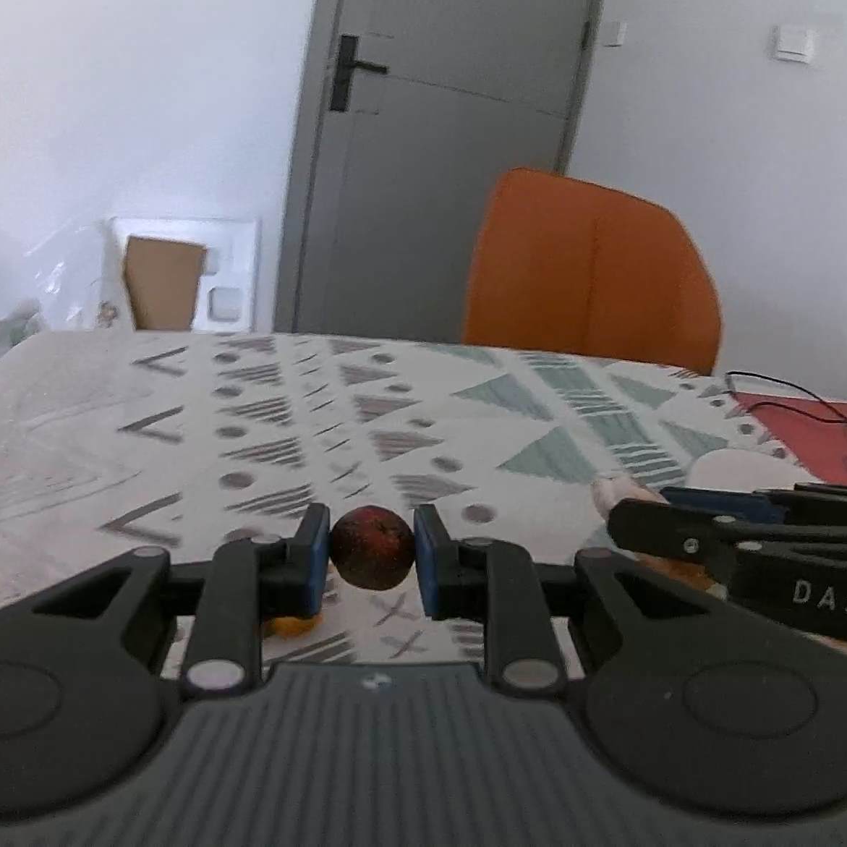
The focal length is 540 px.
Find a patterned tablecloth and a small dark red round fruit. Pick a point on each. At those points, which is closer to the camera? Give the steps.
Patterned tablecloth: at (308, 414), depth ≈ 35.1 cm
Small dark red round fruit: at (373, 547), depth ≈ 12.6 cm
Comparison: 12.6 < 35.1
Answer: small dark red round fruit
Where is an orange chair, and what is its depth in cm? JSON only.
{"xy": [594, 276], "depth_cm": 76.2}
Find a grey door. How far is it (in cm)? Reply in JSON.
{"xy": [453, 110], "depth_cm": 143.8}
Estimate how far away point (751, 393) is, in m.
0.549
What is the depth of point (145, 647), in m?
0.072
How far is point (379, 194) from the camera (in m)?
1.534
